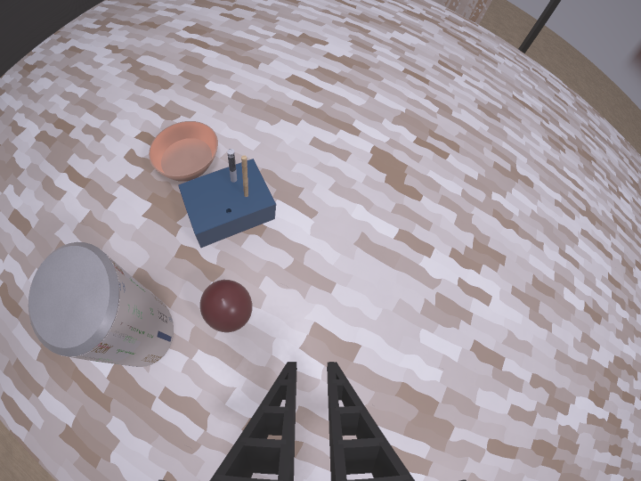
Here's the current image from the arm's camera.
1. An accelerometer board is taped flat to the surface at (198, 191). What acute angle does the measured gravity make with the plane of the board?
90 degrees
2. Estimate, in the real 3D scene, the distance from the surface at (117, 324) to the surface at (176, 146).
23.4 centimeters
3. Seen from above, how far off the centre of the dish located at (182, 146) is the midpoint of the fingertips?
23.6 centimeters
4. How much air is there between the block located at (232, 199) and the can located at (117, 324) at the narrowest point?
6.1 centimeters
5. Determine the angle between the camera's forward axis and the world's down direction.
26 degrees
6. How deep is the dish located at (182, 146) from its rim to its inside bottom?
1.9 centimeters
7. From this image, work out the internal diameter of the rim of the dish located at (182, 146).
7.1 centimeters
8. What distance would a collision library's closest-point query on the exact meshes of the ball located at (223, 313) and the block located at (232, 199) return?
4.4 centimeters
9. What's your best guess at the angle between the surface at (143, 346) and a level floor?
90 degrees
